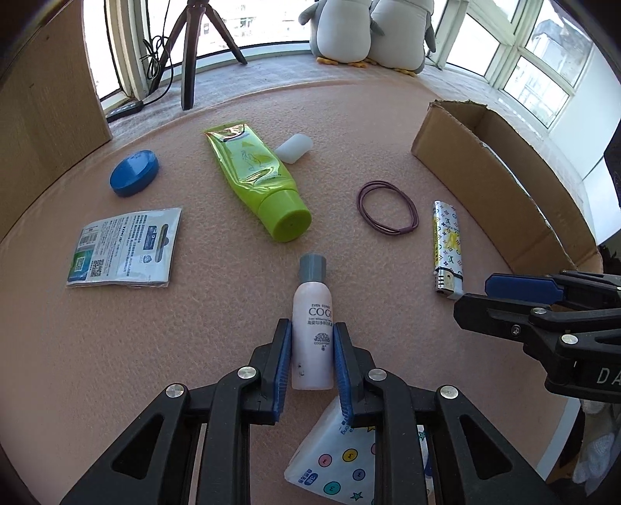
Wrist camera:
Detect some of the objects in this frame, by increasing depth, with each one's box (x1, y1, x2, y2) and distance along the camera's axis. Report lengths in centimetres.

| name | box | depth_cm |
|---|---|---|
| white plastic packet | [67, 208, 182, 287] | 12.9 |
| patterned lighter | [433, 201, 463, 300] | 14.4 |
| blue round lid | [110, 150, 159, 197] | 15.2 |
| green squeeze tube | [205, 123, 312, 242] | 15.4 |
| white plastic cap | [274, 133, 313, 164] | 17.8 |

